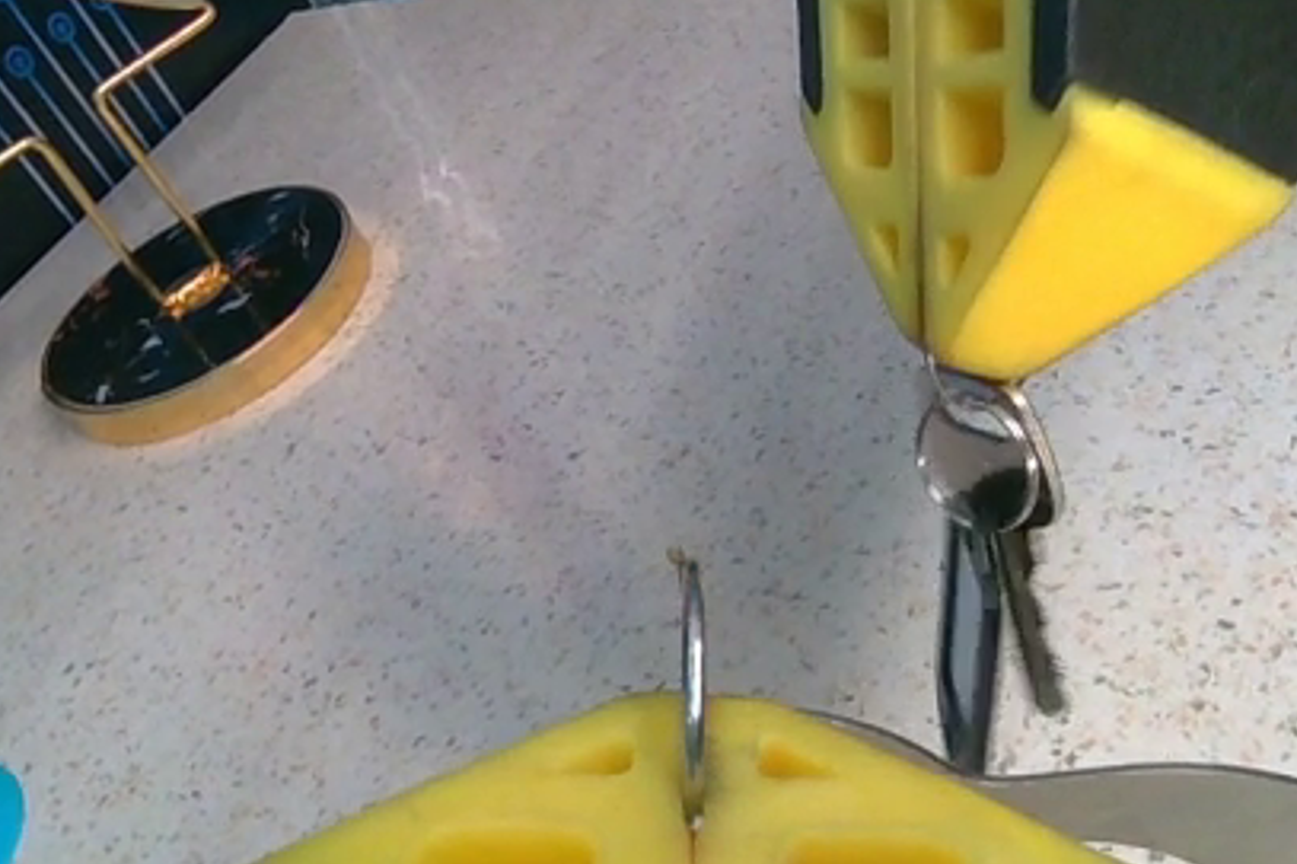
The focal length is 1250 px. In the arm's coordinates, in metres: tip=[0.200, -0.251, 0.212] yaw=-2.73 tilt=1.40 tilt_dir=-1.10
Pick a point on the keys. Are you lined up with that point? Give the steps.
Keys: pixel (995, 511)
Where the gripper would land if it went straight down: below the picture
Offset right in the picture ≈ 0.026 m
Offset up in the picture ≈ 0.051 m
Picture right, in the arm's axes = (cos(yaw), sin(yaw)) = (cos(-2.73), sin(-2.73)) = (-0.916, -0.400)
Picture up, in the arm's axes = (-sin(yaw), cos(yaw)) = (0.400, -0.916)
Move = offset right × picture right + offset up × picture up = 0.026 × (-0.916, -0.400) + 0.051 × (0.400, -0.916) = (-0.003, -0.057) m
Goal = tip + move = (0.200, -0.251) + (-0.003, -0.057) = (0.197, -0.308) m
Length of the move = √((-0.003)² + (-0.057)²) = 0.057 m
Lined up (within 0.02 m)? 0.057 ≥ 0.02, so no
